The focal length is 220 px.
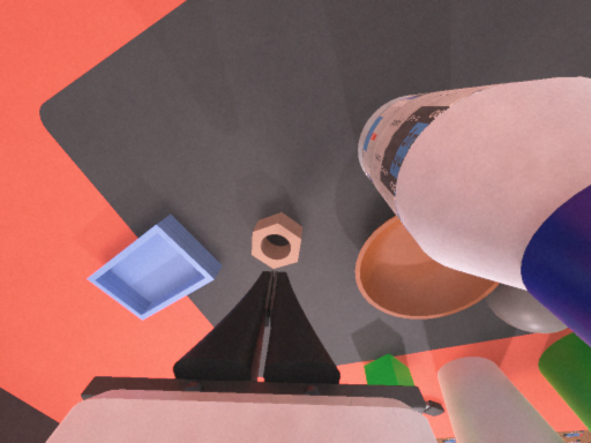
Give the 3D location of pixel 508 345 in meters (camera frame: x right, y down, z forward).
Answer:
(0.190, 0.111, 0.198)

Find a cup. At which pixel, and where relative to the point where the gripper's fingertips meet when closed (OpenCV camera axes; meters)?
[489, 405], offset (0.163, 0.111, 0.047)

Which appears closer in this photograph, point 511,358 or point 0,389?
point 511,358

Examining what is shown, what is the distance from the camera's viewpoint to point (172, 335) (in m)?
0.231

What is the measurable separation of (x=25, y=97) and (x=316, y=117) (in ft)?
0.577

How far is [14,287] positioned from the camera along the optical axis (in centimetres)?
21.7

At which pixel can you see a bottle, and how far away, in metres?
(495,184), 0.042 metres

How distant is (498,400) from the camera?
0.570 ft

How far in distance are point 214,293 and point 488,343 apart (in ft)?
0.820

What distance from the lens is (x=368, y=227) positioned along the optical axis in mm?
156

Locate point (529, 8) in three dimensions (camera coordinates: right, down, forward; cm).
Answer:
(10.4, -9.5, 9.9)

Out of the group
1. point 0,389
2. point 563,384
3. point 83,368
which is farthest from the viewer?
point 0,389

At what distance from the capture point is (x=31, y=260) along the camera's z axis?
0.197 meters

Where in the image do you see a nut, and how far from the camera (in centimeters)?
(272, 250), 16.2 centimeters

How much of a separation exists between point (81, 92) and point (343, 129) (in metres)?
0.155

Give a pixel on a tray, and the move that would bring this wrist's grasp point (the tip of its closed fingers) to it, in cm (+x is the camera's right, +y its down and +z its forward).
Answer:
(157, 269), offset (-10.4, 0.7, 5.9)

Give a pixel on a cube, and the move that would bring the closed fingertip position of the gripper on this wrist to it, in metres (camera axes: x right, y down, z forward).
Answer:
[388,372], offset (0.098, 0.106, 0.078)

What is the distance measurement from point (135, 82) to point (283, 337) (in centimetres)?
15.5

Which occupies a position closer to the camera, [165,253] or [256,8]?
[256,8]

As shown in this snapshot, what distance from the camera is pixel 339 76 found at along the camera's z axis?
116 millimetres

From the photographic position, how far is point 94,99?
131 mm

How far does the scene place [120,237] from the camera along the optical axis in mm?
177

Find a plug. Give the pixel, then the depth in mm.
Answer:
(433, 408), 243 mm
